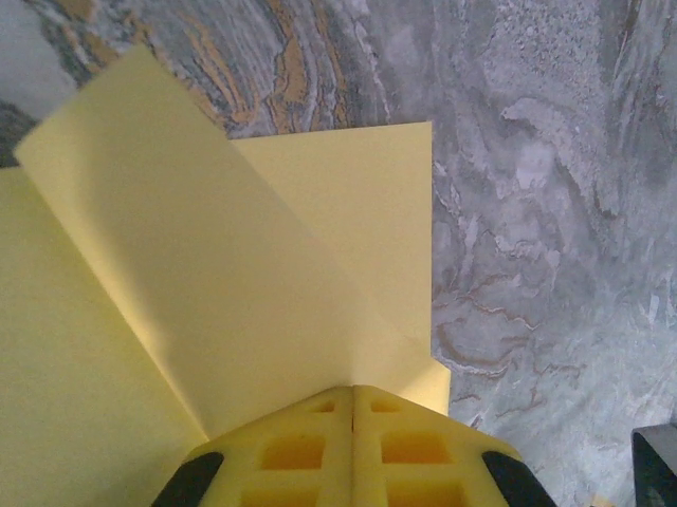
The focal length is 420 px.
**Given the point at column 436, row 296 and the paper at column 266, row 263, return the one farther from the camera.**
That's the point at column 436, row 296.

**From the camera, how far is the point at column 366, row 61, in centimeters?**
Depth: 7.8 centimeters.

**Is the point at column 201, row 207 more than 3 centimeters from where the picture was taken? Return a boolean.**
true

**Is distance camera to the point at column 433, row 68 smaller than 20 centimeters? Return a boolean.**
true

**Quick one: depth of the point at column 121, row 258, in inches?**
About 2.3 inches.

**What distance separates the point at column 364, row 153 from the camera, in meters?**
About 0.082 meters from the camera.

